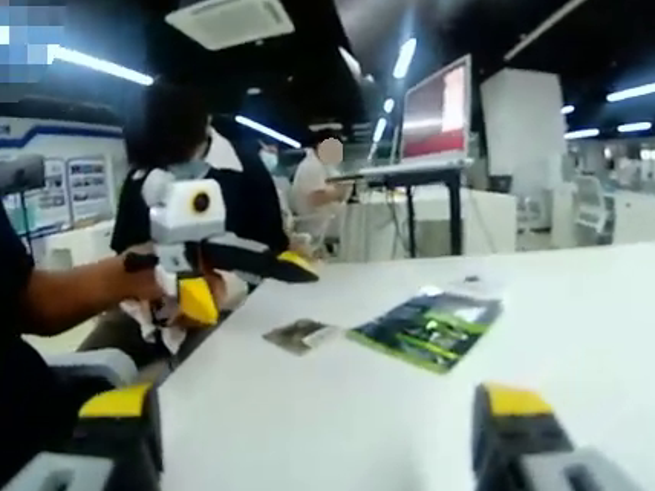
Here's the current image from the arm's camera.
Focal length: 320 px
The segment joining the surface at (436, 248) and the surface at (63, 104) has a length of 211.9 inches.
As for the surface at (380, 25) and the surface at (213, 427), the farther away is the surface at (380, 25).
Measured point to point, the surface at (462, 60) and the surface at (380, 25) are 12.4 inches apart.
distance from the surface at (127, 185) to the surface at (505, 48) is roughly 181.7 inches
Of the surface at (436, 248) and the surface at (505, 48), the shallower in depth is the surface at (436, 248).
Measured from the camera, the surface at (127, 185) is 30.7 inches away.
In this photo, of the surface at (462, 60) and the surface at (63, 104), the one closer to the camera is the surface at (462, 60).
